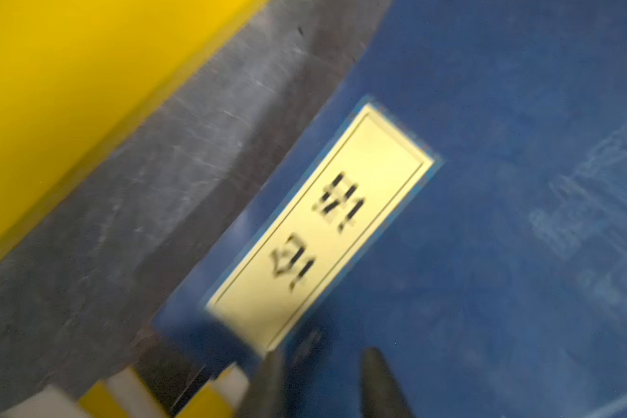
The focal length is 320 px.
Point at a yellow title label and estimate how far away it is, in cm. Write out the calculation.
Location: (375, 164)
Endpoints: (287, 205), (351, 258)
Size in pixels = sqrt((351 - 287)**2 + (258 - 205)**2) = 83 px
Physical size ~ 3.1 cm
Depth = focal length * physical size / size in pixels = 320 * 3.1 / 83 = 12.0 cm
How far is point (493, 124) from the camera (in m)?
0.103
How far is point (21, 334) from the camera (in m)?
0.157
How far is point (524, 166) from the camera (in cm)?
10.0
